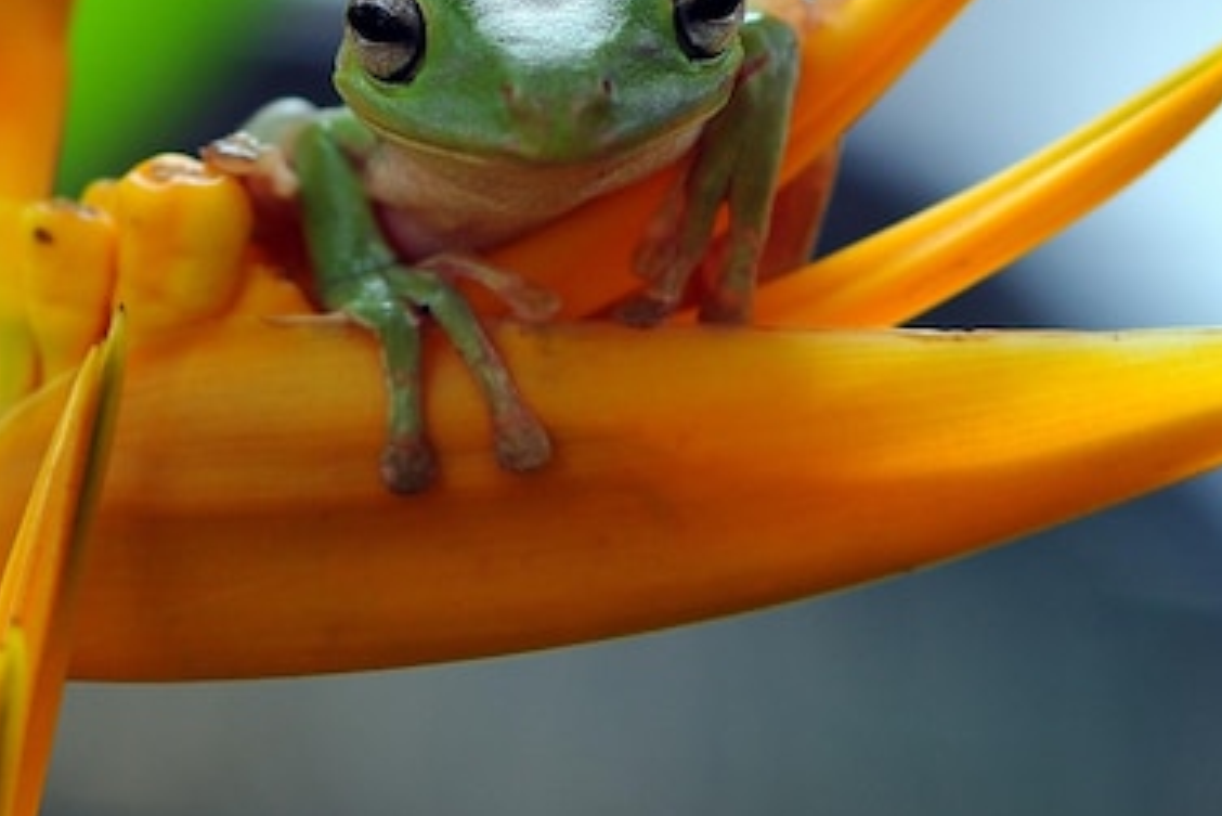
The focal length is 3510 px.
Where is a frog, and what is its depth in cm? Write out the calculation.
Location: (524, 144)
Opposite edges: (310, 274), (752, 8)
Apparent span = sqrt((752 - 310)^2 + (274 - 8)^2) = 516 px
True span: about 3.2 cm
Depth = focal length * true span / apparent span = 3510 * 3.2 / 516 = 21.8 cm
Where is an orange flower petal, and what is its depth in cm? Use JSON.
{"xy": [651, 486], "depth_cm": 20.5}
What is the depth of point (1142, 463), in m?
0.199
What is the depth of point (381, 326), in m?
0.212
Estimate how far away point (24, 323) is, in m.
0.209
